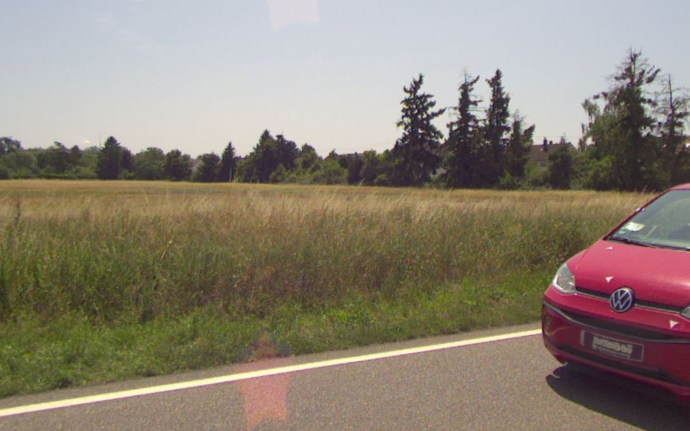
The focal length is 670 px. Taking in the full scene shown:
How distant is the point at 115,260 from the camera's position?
640 centimetres

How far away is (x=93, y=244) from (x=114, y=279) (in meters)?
1.33

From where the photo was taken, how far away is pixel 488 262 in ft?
28.7

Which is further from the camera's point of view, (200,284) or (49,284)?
(200,284)

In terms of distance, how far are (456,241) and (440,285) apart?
4.22 ft

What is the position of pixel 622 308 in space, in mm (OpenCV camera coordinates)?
(2133, 677, 5424)

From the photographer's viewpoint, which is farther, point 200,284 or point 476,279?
point 476,279

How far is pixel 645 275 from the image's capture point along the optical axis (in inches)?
208

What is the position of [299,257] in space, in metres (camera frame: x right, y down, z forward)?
(-0.51, 0.45, 7.50)

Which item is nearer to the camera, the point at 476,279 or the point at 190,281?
the point at 190,281

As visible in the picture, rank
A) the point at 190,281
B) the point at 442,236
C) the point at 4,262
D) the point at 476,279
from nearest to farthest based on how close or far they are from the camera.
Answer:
1. the point at 4,262
2. the point at 190,281
3. the point at 476,279
4. the point at 442,236

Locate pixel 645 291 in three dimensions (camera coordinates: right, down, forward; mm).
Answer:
(2252, 542, 5272)

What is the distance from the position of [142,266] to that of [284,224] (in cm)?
306

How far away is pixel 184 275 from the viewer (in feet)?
22.2

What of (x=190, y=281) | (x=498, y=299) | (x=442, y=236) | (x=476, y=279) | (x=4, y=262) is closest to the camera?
(x=4, y=262)

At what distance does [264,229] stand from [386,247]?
70.1 inches

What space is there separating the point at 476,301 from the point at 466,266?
127 cm

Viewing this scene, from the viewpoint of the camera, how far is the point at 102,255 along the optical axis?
22.8ft

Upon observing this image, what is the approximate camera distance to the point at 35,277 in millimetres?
6350

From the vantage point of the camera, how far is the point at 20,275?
6263 mm

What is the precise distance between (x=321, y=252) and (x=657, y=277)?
3679 mm

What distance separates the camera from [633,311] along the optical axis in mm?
5303

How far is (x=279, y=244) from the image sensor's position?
8325 mm
